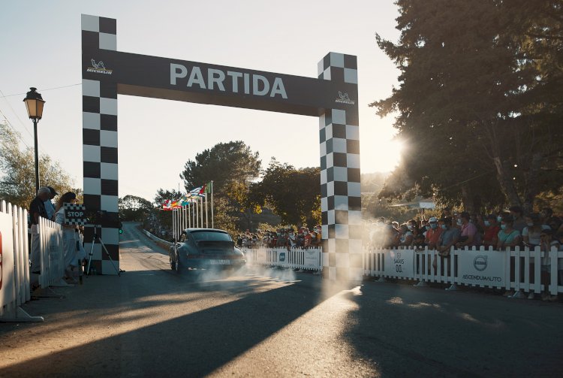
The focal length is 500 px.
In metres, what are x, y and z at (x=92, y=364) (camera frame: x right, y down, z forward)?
(-1.33, 1.24, 3.52)

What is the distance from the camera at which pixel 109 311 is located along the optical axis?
6.03 meters

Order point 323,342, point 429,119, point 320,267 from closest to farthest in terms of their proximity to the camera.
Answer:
point 323,342
point 320,267
point 429,119

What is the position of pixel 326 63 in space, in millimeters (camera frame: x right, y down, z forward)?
(1228, -3389, 13523)

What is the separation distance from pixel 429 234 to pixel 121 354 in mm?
9883

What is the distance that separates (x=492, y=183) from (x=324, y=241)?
16090mm

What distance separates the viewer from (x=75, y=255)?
10.6 metres

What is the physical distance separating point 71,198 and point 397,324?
26.0ft

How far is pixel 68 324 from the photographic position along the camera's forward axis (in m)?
5.17

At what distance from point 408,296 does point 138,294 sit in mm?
4460

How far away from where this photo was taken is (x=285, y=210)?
32.8 m

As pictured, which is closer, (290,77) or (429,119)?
(290,77)

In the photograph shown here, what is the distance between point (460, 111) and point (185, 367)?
64.9 feet

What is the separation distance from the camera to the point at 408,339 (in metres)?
4.48

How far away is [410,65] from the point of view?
82.2 feet

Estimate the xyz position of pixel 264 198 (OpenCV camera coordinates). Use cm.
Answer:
(-111, 64, 3297)

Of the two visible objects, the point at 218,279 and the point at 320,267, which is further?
the point at 320,267

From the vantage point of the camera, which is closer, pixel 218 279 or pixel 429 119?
pixel 218 279

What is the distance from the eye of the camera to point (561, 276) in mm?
8461

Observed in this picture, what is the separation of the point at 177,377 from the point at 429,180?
972 inches

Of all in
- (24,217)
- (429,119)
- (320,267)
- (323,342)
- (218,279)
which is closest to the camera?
(323,342)

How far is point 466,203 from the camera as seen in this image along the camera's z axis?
2712 cm

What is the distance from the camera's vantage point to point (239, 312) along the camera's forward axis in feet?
20.0
